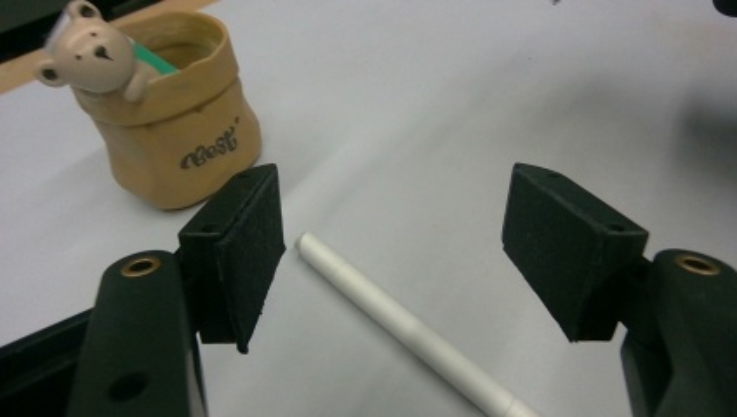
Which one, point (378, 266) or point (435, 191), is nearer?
point (378, 266)

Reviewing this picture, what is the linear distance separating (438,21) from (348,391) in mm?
329

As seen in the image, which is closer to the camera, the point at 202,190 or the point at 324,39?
the point at 202,190

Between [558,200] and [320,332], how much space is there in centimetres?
12.3

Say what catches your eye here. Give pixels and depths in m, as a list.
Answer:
- white pen [391, 317]: 0.166 m
- holder [178, 131]: 0.183 m

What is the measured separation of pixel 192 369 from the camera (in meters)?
0.051

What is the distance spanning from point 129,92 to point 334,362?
14.5 centimetres

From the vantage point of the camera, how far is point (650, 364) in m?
0.069

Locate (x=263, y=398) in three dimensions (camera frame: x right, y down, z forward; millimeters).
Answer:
(-44, 79, 155)

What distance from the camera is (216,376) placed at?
16.1 cm

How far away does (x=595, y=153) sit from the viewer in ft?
0.784

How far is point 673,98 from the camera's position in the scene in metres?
0.272

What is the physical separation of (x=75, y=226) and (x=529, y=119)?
0.961 feet

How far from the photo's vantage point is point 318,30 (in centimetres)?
34.8

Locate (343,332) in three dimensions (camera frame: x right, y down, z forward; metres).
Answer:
(-0.012, 0.057, 0.172)

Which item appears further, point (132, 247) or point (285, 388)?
point (132, 247)

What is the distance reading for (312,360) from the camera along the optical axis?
0.539ft

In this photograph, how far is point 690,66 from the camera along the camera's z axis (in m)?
0.296
